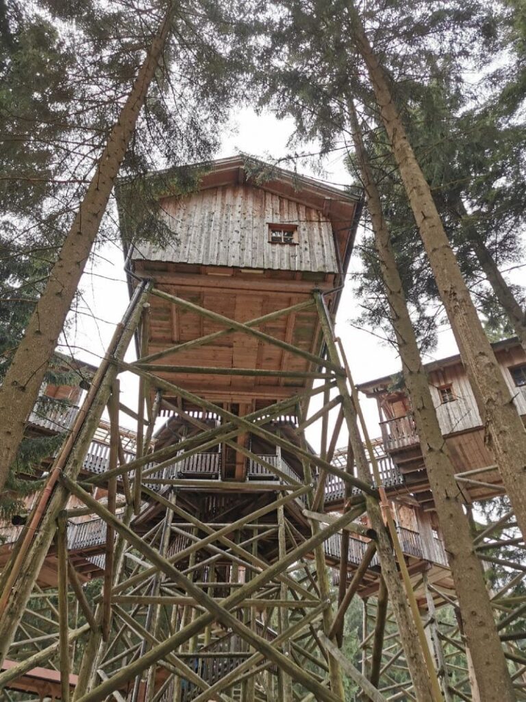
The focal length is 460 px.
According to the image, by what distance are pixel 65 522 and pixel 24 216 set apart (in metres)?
4.69

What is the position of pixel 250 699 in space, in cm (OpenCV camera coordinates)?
(-19, 535, 713)

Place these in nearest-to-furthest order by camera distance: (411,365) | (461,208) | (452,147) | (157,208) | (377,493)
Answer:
(377,493)
(411,365)
(157,208)
(452,147)
(461,208)

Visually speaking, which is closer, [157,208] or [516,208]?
[157,208]

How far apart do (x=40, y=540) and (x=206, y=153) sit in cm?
675

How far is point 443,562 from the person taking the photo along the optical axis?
1488 centimetres

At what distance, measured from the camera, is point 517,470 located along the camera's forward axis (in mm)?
3877

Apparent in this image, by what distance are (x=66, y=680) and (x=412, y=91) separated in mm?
10222

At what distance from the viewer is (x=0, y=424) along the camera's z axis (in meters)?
3.59

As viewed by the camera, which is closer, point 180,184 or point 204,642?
point 180,184

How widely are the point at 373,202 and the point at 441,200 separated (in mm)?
5586

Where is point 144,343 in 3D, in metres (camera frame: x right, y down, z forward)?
(-1.89, -0.13, 7.45)

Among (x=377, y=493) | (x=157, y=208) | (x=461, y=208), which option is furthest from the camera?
(x=461, y=208)

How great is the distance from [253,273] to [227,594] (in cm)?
949

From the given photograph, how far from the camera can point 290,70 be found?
29.5ft

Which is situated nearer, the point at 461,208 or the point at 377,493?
the point at 377,493

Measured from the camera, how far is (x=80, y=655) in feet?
57.8

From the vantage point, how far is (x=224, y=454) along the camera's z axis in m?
11.1

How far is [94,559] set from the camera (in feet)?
51.8

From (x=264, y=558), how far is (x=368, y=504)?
8.85 metres

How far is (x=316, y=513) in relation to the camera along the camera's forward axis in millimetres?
5320

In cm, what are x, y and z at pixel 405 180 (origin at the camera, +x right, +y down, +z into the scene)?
(204, -244, 666)

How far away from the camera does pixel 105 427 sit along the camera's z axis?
1894 centimetres
